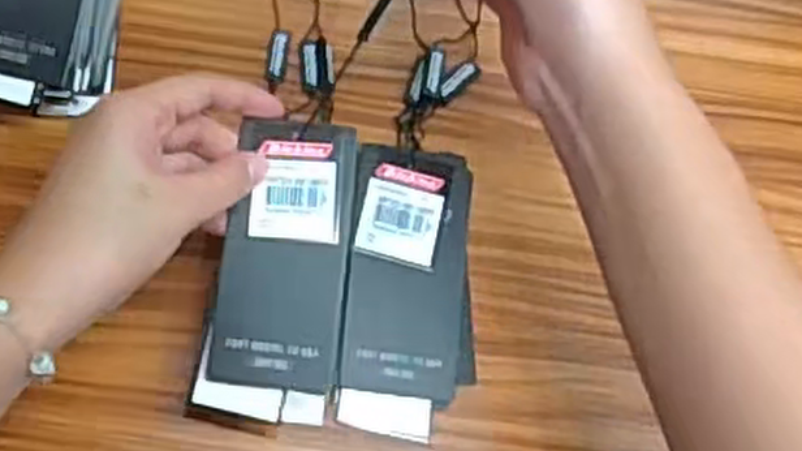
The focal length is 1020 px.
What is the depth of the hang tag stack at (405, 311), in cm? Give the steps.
Edges: (427, 151), (399, 439)
Physical size ≈ 12.6 cm
Size in pixels = sqrt((427 - 399)^2 + (439 - 151)^2) = 289 px
Depth = focal length * physical size / size in pixels = 1020 * 12.6 / 289 = 44.5 cm
